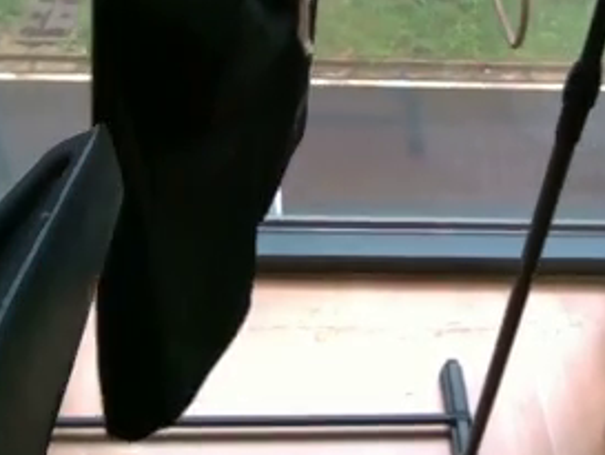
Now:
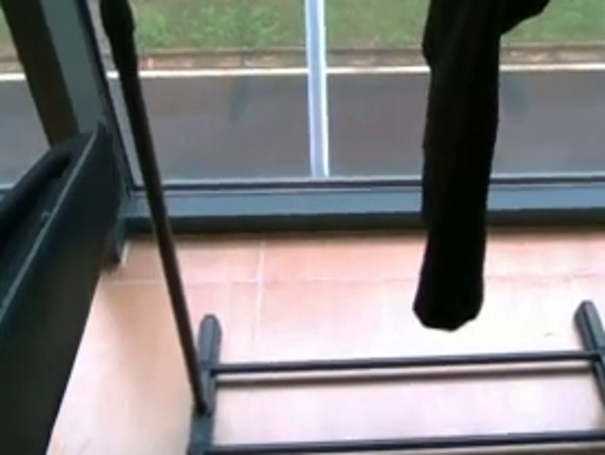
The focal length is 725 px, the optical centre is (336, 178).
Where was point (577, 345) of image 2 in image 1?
[438, 407]
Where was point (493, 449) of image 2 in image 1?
out of view
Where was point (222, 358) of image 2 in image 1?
[62, 410]
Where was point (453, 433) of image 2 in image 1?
out of view
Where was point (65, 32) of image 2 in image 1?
out of view
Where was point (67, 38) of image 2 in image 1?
out of view
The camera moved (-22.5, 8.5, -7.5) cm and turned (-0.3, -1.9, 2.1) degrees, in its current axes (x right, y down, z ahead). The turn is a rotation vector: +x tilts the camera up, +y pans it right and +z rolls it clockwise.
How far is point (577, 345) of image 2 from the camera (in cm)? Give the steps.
Same point in image 1: (438, 407)
Lens distortion: small
With the camera's turn undone = (438, 407) rotated by (0.3, 1.9, -2.1) degrees = (471, 400)
Disparity in x = 471 - 577 = -106 px
Pixels from centre = 471 - 336 = 135 px
Depth = (focal length * move right - pixels from centre * move ahead) / disparity = (725 * (-22.5) - 135 * (-7.5)) / (-106) = (-16312.5 - (-1012.5)) / (-106) = -15300 / (-106) = 144.3 cm
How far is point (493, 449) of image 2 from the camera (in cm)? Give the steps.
Same point in image 1: out of view, so can't triangulate
Estimated depth ≈ 127.4 cm
